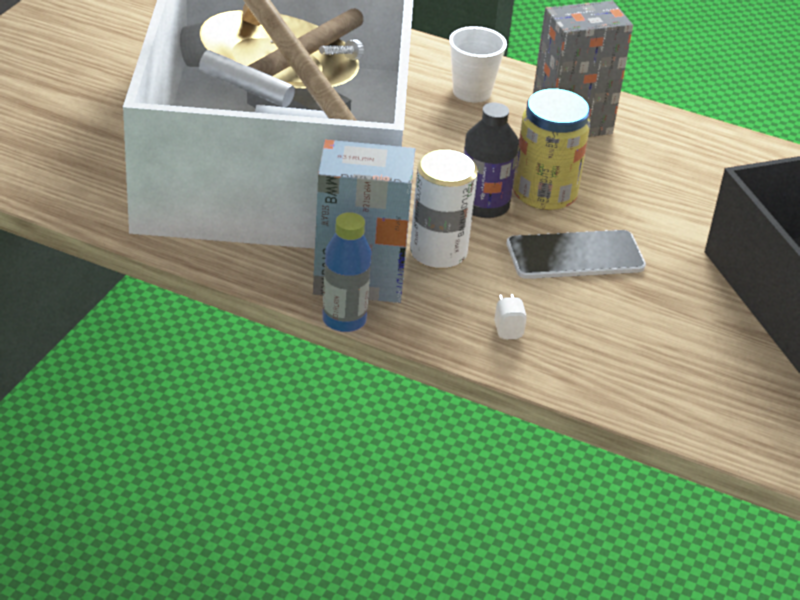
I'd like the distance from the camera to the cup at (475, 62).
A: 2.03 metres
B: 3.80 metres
A: 2.03 metres

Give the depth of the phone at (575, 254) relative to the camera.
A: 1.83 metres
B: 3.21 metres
A: 1.83 metres

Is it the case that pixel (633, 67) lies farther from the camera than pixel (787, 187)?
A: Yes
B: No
A: Yes

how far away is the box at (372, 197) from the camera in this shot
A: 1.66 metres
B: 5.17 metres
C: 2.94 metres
A: 1.66 metres

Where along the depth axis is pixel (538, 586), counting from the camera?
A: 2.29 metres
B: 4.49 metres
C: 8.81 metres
A: 2.29 metres

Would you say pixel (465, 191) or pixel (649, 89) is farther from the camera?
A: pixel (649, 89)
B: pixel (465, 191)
A: pixel (649, 89)

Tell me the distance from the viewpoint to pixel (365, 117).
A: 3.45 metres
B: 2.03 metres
B: 2.03 metres

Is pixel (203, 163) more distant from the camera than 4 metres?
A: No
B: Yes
A: No

